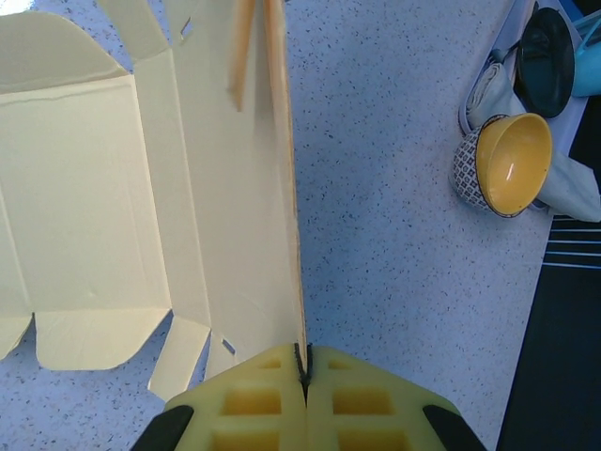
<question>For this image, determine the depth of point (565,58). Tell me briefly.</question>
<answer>The camera's distance to point (565,58) comes out to 21.3 inches.</answer>
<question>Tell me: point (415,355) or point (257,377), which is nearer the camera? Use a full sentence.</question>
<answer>For point (415,355) versus point (257,377), closer to the camera is point (257,377).</answer>
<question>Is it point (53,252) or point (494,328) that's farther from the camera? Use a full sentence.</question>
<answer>Comparing point (53,252) with point (494,328), the object at greater depth is point (494,328).</answer>
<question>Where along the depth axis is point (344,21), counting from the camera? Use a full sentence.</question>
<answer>The estimated depth of point (344,21) from the camera is 15.4 inches.</answer>
